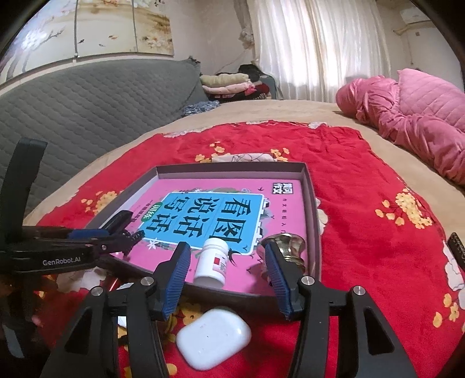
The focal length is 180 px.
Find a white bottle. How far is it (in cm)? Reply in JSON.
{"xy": [210, 272], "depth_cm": 13.3}
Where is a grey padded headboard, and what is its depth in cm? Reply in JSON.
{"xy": [89, 109], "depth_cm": 59.3}
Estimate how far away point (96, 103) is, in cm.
62.4
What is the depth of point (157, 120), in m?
1.063
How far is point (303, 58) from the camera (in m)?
1.789
